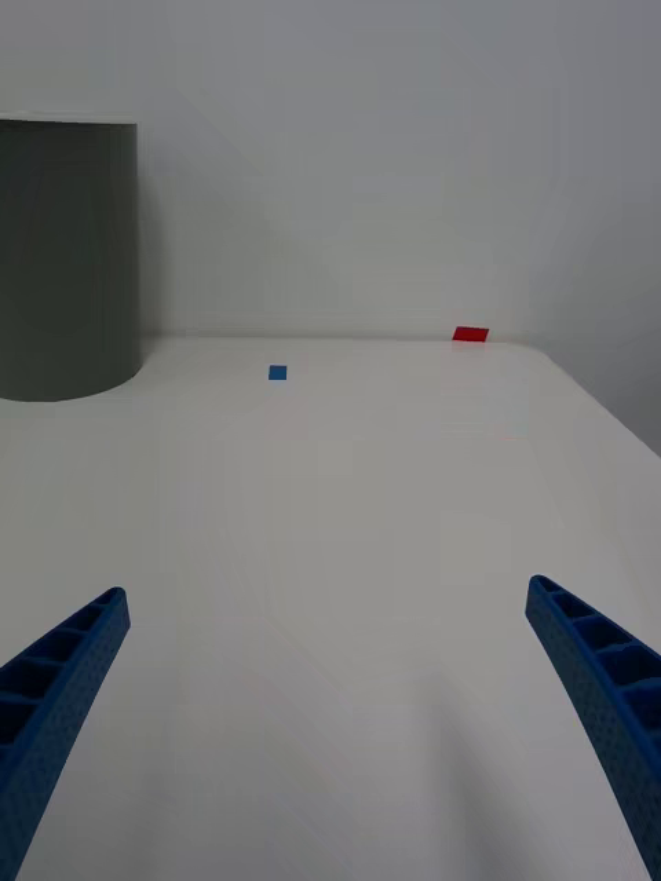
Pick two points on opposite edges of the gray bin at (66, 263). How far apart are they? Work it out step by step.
True span ≈ 22.7 cm
Edges: (70, 123), (70, 398)
Span in pixels = 398 - 123 = 275 px
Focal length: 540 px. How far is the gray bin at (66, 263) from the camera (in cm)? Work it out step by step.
Distance = focal length × true span / span in pixels = 540 × 22.7 / 275 = 44.6 cm
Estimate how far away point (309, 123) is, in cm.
55.3
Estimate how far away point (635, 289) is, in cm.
68.0
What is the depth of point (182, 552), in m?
0.336
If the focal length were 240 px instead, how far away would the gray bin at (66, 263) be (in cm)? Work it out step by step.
Distance = focal length × true span / span in pixels = 240 × 22.7 / 275 = 19.8 cm
